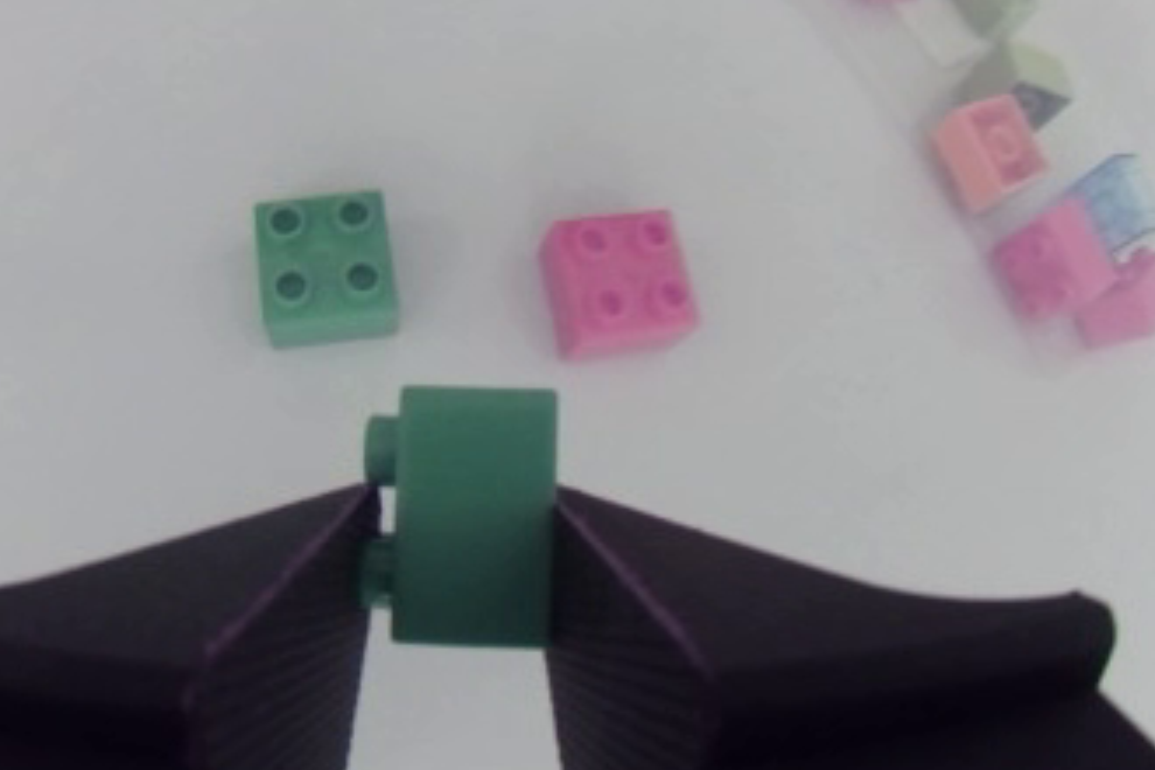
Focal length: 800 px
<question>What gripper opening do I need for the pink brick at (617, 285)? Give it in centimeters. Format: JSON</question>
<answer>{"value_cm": 3.3}</answer>
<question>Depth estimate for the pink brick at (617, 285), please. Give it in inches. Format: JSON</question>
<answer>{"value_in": 7.4}</answer>
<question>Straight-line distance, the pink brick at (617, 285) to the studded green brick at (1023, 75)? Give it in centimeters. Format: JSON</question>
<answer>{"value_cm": 16.7}</answer>
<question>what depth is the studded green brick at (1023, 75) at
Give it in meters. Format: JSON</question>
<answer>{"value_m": 0.211}</answer>
